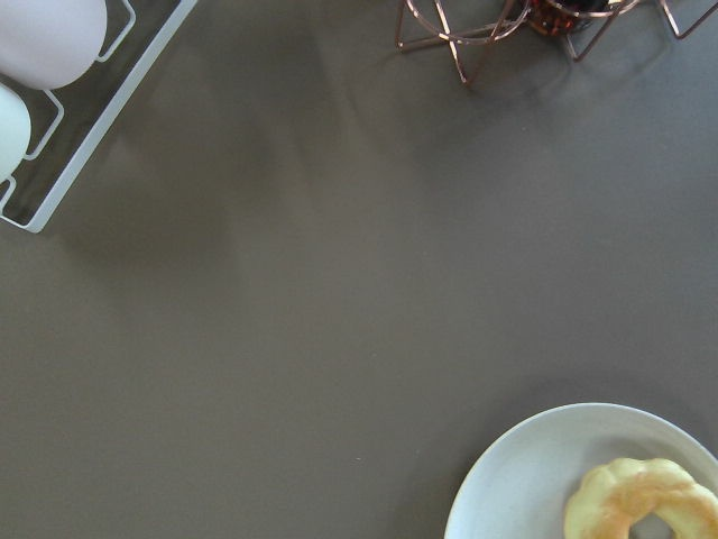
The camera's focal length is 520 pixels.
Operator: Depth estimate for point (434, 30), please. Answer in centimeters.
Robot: 35.9 centimeters
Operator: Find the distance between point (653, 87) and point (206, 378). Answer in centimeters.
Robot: 35.3 centimeters
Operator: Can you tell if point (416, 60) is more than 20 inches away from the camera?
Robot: No
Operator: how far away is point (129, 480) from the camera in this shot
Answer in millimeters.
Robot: 299 millimeters
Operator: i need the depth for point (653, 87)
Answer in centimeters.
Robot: 35.8 centimeters
